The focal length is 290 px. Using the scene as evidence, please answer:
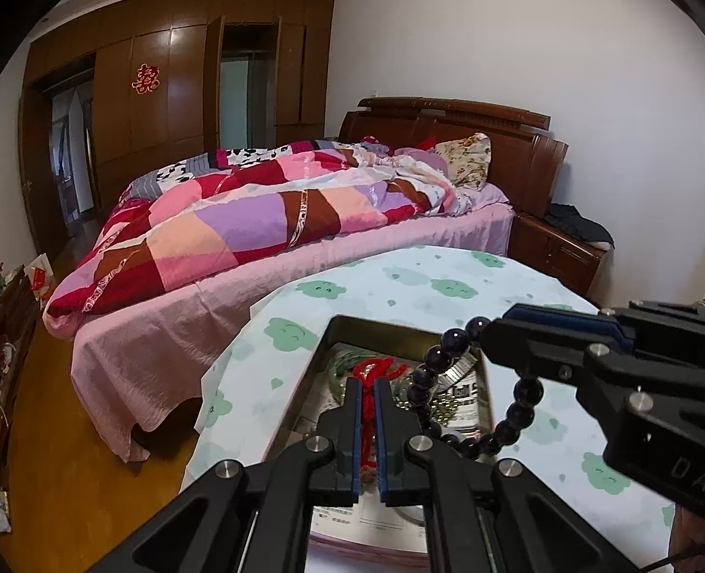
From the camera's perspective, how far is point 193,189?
2.847 feet

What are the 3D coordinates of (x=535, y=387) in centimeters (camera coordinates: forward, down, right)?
(10.3, 4.2, 7.9)

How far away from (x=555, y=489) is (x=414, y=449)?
0.704 feet

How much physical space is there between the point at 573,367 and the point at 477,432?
17.3 centimetres

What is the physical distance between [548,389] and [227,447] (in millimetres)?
323

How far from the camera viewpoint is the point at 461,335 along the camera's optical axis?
12.6cm

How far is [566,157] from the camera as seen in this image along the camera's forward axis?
1.260 meters

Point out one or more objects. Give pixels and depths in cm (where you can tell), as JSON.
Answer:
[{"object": "cloud-print cloth", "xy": [409, 278], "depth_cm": 42.6}, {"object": "open metal tin", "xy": [335, 328], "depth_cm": 28.5}, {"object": "silver watch band", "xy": [459, 370]}, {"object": "wooden nightstand", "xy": [561, 254], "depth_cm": 118.4}, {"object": "dark purple bead bracelet", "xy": [523, 411]}, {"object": "green bangle", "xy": [338, 368]}]

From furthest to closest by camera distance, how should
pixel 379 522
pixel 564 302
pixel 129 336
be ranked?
pixel 129 336 → pixel 564 302 → pixel 379 522

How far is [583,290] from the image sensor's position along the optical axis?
1104 millimetres

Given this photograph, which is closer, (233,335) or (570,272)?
(233,335)

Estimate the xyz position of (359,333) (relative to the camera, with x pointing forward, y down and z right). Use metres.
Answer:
(0.287, 0.046, 0.007)

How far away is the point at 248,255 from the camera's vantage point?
2.443 ft

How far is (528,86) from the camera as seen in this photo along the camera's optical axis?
4.139 feet

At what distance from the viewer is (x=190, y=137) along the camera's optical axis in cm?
235.6

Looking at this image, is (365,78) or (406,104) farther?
(365,78)

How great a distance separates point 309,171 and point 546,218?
123.6 centimetres

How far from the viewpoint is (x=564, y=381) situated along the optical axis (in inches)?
2.75
